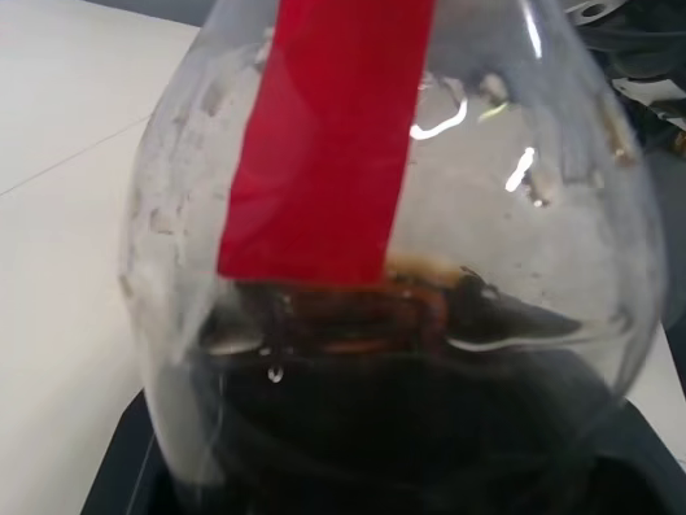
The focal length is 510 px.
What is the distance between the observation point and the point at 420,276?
140 millimetres

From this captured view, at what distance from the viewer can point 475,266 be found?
0.545ft

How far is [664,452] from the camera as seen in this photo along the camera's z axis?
0.071 m

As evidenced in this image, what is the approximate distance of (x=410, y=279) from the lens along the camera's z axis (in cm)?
13.9

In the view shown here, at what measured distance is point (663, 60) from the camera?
0.735 ft

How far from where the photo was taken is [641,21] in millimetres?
217

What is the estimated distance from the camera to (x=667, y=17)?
214 millimetres

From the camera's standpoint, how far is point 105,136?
380 mm
